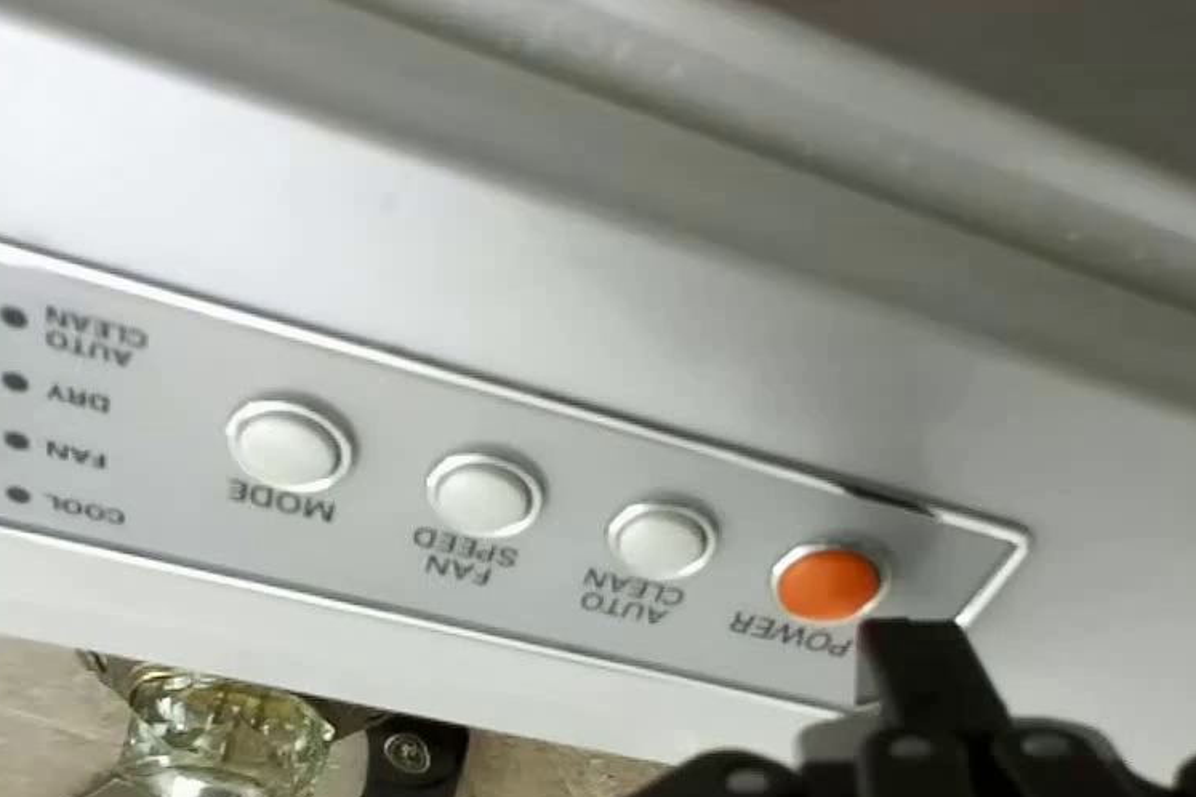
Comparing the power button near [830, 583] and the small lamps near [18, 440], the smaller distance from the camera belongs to the small lamps.
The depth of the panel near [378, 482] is 15.9 centimetres.
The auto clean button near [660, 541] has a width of 1.5 centimetres.
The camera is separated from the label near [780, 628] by 18.4 centimetres.
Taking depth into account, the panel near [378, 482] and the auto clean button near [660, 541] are 4.0 centimetres apart.
